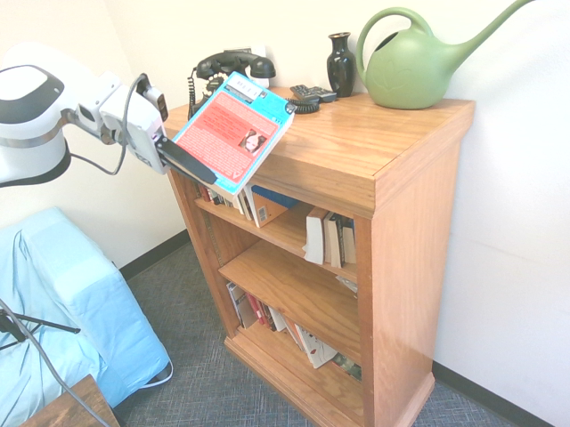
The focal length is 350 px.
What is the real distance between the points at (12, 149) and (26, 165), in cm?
3.7
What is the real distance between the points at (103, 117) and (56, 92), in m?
0.075
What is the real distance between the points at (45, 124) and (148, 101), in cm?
15.5
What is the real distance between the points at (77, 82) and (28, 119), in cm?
9.4
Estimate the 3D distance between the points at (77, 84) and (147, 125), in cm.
14.3
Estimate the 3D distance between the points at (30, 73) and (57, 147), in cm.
10.8
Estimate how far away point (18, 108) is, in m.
0.455
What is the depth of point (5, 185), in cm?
54.8
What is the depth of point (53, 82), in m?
0.491
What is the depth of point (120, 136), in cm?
55.6
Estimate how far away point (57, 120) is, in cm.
51.4
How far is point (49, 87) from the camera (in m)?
0.484
